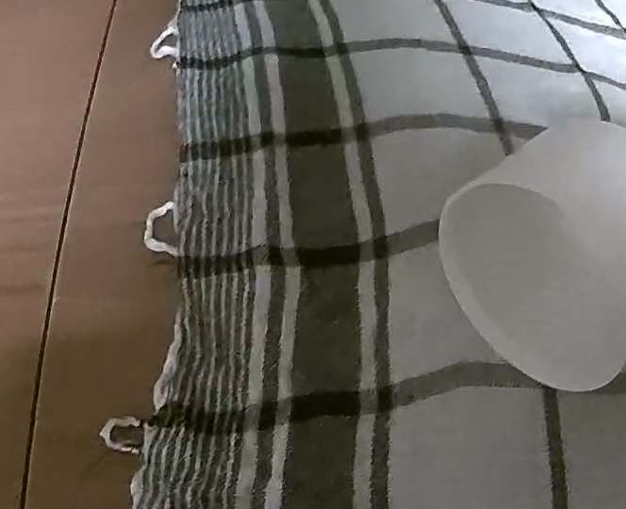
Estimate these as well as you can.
1. Which one is more in the foreground, point 611,501 or point 543,106?
I'd say point 611,501.
2. So how far away from us is point 152,203 in this picture?
Approximately 21.8 cm.
3. Say the depth of point 600,192.
The depth is 14.5 cm.
4. I'd like to know how much farther point 430,153 is than point 293,407 from where the camera is.
That's about 5.4 cm.
5. Say the depth of point 398,186.
The camera is 21.6 cm from point 398,186.
